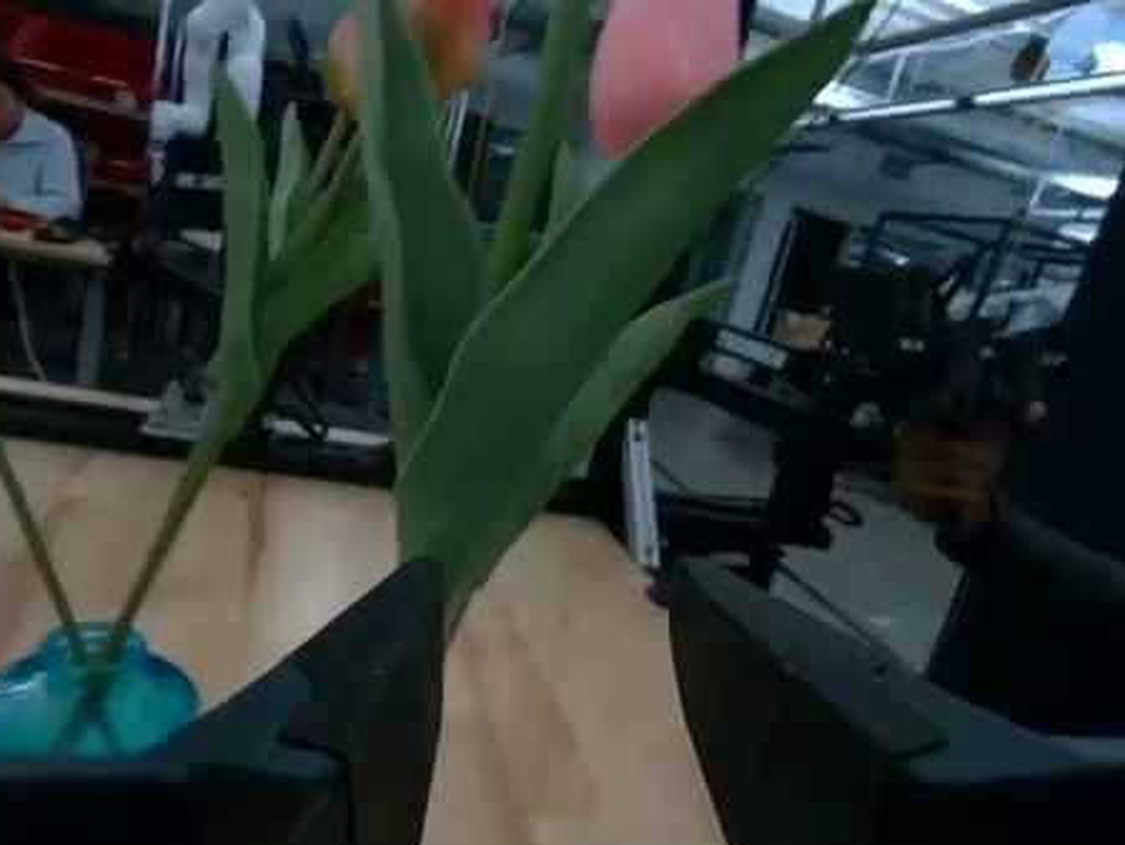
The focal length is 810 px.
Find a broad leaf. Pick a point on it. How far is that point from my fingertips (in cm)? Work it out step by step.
Where the fingertips would meet: pixel (569, 601), depth ≈ 11.0 cm
Broad leaf: pixel (429, 241), depth ≈ 12.4 cm
Forward = object depth − fingertip depth = 12.4 − 11.0 = 1.4 cm
Right of the fingertips ≈ -2.0 cm
Down from the fingertips ≈ -5.2 cm
Straight-line distance = √(forward² + right² + down²) = √(1.4² + (-2.0)² + (-5.2)²) = 5.7 cm
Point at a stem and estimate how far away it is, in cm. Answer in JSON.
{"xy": [514, 234], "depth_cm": 12.3}
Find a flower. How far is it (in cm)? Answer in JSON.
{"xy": [675, 66], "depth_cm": 17.5}
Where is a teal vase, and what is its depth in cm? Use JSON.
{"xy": [23, 713], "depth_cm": 25.6}
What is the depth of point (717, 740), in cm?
9.0
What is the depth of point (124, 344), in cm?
317.5
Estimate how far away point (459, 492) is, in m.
0.12
